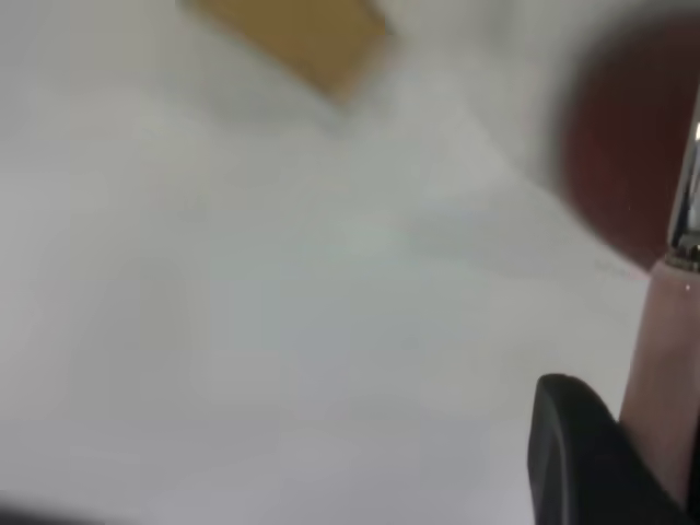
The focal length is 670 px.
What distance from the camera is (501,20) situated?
258mm

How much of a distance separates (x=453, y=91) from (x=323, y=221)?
0.074 m

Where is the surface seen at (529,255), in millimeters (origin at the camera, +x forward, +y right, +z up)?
(322, 83, 7)

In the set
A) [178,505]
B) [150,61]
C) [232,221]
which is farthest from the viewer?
[178,505]

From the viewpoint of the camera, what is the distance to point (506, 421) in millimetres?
383

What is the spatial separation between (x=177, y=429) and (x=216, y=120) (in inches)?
5.96

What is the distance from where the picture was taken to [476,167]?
28.9cm

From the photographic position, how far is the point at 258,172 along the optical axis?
26.2 cm

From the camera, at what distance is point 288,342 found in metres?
0.309

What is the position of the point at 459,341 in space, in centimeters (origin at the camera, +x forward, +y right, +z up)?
(33.9, 5.2, -3.6)

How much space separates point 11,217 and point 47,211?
1.2cm

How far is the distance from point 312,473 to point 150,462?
8.5 cm

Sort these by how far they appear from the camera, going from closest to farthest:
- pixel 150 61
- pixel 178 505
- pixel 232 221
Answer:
pixel 150 61 < pixel 232 221 < pixel 178 505

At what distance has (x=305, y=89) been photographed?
0.250 m

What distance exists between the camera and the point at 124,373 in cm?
29.2

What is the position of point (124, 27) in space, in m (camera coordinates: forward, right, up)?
(0.223, -0.077, 0.080)

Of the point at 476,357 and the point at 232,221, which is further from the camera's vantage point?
the point at 476,357

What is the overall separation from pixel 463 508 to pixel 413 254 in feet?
0.636

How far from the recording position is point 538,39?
267mm

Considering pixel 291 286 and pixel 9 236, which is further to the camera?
pixel 291 286

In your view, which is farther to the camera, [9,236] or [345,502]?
[345,502]

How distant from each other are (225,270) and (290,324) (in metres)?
0.042

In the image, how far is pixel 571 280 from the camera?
0.338 metres
